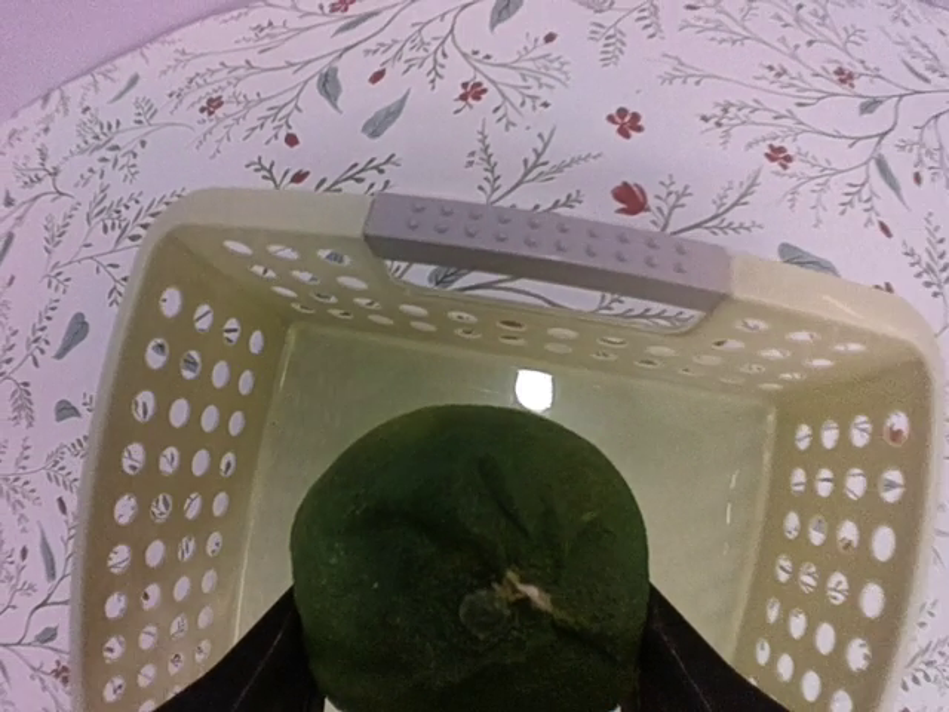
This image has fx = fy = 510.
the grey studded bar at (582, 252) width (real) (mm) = 15
